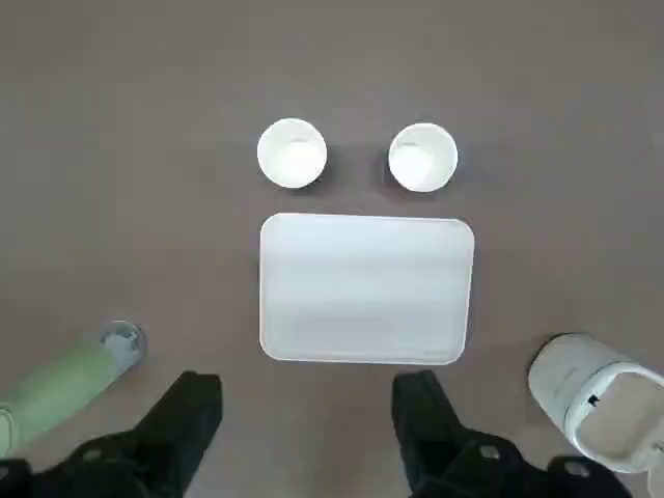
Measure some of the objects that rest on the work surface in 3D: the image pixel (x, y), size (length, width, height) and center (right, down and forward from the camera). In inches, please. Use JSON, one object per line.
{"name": "white cup", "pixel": [422, 157], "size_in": [3.1, 2.6, 3.6], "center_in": [4.4, -4.5, 20.3]}

